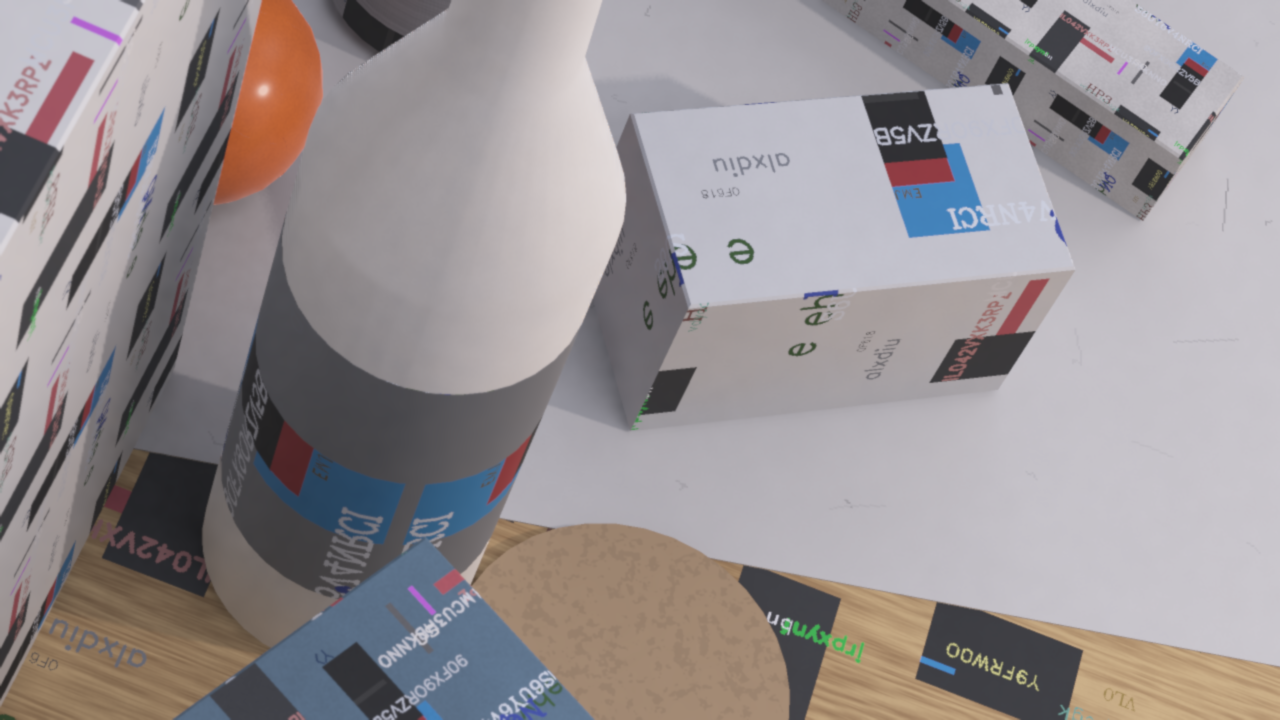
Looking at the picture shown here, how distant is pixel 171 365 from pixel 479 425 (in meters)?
0.161

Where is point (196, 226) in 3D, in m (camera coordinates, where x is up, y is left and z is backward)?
(0.034, 0.114, -0.864)

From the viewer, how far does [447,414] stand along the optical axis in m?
0.799

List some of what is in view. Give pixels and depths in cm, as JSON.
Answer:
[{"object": "box", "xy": [826, 254], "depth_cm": 93.8}]

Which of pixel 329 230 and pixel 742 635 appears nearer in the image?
pixel 329 230

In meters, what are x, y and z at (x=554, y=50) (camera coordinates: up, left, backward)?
(0.066, 0.018, -0.715)

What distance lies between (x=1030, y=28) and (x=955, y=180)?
0.333 ft

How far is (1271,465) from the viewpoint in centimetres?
102.5

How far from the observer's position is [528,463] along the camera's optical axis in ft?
3.158

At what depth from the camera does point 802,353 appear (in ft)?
3.148

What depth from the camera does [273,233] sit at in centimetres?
98.2

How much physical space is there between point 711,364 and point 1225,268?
19.9cm

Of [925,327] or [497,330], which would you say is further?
[925,327]

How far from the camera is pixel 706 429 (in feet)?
3.225

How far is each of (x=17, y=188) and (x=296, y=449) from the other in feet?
0.742

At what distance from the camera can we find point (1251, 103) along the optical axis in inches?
43.21

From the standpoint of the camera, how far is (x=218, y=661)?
0.908 metres

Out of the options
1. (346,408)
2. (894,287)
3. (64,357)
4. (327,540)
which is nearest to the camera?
(64,357)
